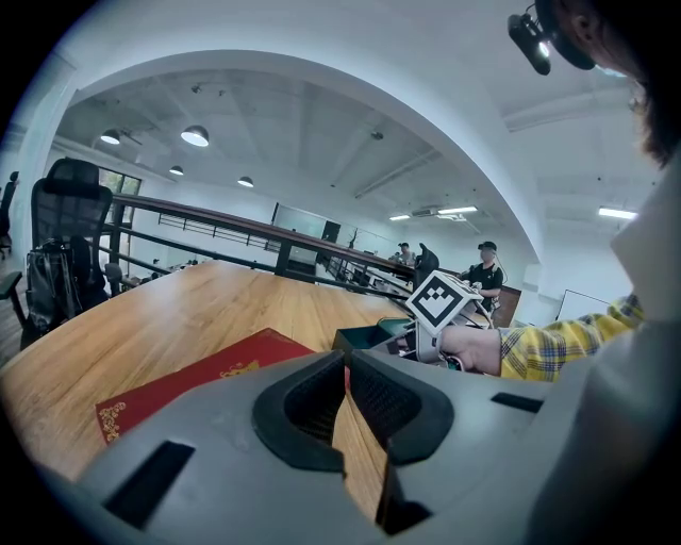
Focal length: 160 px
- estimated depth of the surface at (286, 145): 3.53 m
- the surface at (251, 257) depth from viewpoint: 4.97 m
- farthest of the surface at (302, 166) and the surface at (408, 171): The surface at (302, 166)
